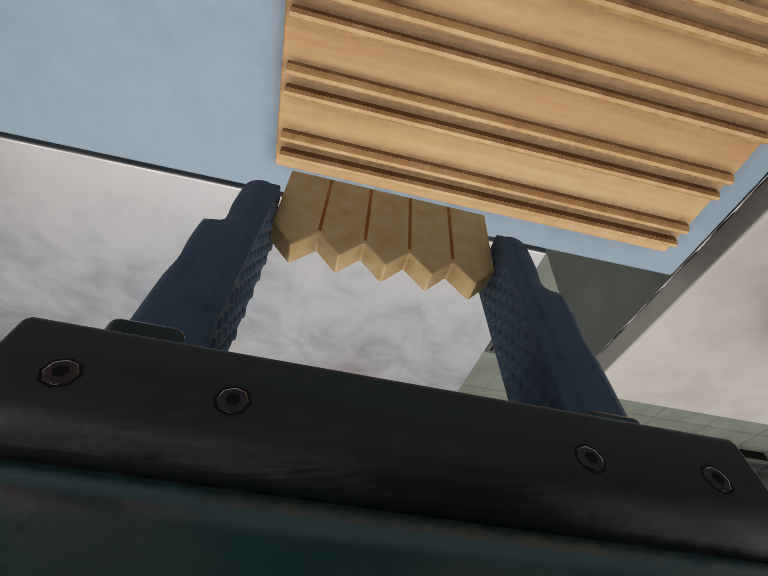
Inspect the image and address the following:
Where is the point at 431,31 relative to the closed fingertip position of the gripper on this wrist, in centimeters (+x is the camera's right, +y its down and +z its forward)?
(3.4, -16.6, 17.3)

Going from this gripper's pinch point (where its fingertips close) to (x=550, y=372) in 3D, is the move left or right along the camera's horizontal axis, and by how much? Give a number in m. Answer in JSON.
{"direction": "right", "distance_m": 0.036}

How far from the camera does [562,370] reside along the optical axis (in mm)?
101

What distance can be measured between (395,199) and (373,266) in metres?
0.032

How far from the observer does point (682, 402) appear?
0.657m

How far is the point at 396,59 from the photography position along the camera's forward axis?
33.9cm

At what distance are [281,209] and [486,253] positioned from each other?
0.067m

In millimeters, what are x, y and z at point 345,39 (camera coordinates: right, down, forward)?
(-28, -181, 331)

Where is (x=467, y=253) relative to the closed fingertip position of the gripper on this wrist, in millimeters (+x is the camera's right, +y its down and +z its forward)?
(27, 6, -6)

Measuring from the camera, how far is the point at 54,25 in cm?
34.1

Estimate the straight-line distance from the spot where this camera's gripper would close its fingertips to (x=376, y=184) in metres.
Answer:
0.275

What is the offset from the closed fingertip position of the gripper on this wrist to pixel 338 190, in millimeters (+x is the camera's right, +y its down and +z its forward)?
(-16, -16, 1)

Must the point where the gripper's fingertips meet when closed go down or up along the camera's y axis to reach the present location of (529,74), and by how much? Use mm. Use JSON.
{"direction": "up", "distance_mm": 138}

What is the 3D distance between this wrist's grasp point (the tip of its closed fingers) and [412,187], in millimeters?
264

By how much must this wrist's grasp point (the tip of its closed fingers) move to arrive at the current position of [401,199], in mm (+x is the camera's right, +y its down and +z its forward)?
(6, -14, 7)

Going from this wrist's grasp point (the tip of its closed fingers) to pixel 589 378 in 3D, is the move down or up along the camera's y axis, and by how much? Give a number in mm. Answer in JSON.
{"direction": "down", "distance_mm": 37}

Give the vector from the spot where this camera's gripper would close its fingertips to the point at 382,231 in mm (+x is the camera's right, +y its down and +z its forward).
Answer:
(-1, 0, -8)

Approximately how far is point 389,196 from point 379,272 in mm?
35

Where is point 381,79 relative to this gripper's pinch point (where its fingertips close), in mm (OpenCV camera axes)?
(-2, -143, 198)

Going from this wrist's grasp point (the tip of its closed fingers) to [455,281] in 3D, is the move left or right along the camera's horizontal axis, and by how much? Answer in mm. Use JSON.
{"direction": "right", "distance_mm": 22}
